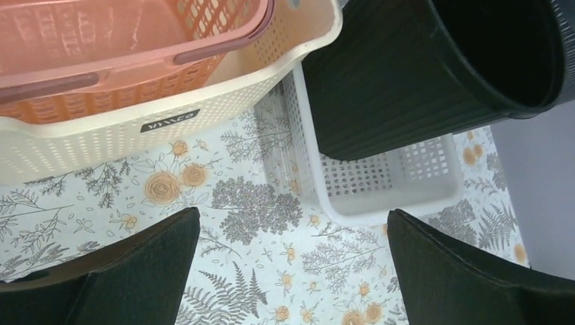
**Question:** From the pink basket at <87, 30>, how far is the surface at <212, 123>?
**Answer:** ~18.0 cm

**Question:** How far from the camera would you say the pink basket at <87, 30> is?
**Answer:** ~39.8 cm

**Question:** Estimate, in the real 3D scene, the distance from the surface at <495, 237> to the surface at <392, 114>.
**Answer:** ~48.7 cm

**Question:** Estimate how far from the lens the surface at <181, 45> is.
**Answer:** ~26.5 cm

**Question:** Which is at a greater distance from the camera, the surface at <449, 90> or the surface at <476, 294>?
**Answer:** The surface at <449, 90>

